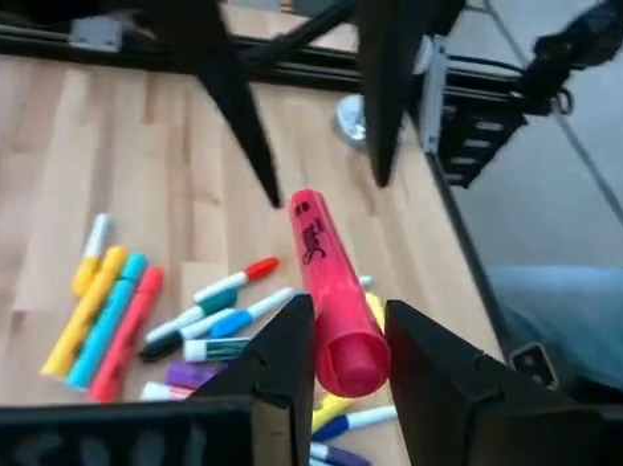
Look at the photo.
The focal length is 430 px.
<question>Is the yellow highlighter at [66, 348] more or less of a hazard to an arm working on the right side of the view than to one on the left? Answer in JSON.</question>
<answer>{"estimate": "less"}</answer>
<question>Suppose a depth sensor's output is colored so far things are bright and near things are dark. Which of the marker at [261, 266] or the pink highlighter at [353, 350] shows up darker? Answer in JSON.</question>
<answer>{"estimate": "the pink highlighter"}</answer>
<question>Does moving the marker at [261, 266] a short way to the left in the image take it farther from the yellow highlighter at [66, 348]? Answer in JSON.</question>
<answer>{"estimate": "no"}</answer>
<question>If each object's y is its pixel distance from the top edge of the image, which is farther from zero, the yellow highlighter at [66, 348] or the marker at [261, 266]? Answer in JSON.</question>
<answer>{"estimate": "the yellow highlighter"}</answer>
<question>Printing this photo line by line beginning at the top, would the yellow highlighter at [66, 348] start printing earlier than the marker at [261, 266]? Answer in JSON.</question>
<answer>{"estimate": "no"}</answer>
